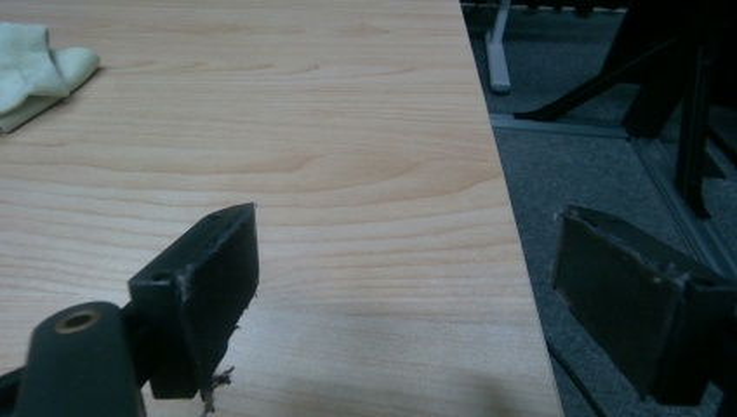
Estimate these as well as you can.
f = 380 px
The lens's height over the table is 12.2 centimeters.
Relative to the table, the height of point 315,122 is 0.0 centimeters.
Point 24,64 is 1.6 centimeters above the table.
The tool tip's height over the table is 3.6 centimeters.
